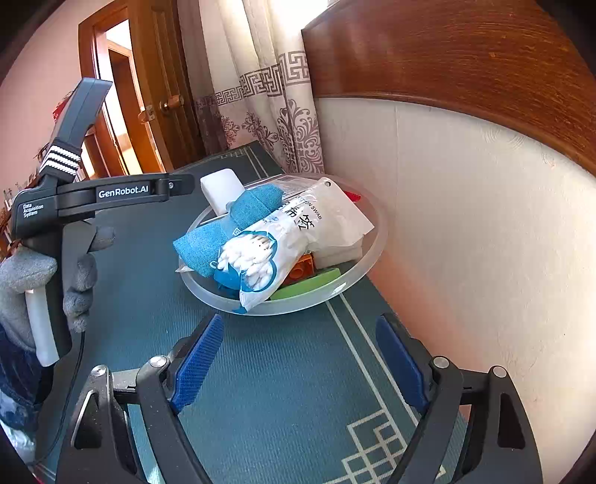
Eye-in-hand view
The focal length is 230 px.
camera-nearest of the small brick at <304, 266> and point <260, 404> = Point <260, 404>.
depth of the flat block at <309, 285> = 17.7 cm.
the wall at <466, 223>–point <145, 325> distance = 31.2 cm.
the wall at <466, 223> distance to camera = 13.0 cm.
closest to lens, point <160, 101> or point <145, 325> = Point <145, 325>.
